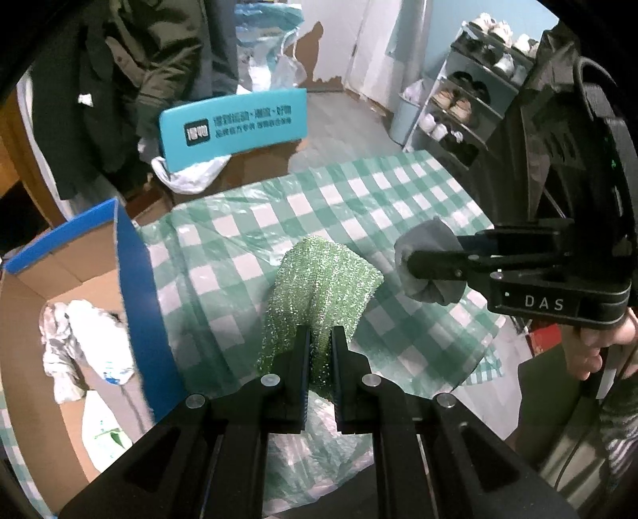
Q: What's the z-distance of the spot at pixel 406,103 from the camera?
A: 102.7 cm
Q: From the spot at pixel 406,103, how far is the spot at pixel 455,192?
A: 93.2 cm
Q: How far off is the spot at pixel 455,192 from whoever took this picture?
A: 45.9 cm
Q: Estimate how far from the lens the spot at pixel 413,134 is.
A: 111.3 cm
Q: How much more distant than the spot at pixel 283,425 is the spot at pixel 340,150?
A: 102.1 cm
Q: What's the depth to the spot at pixel 400,320?
A: 30.8 cm
Q: Find the depth of the spot at pixel 335,178.
A: 39.4 cm
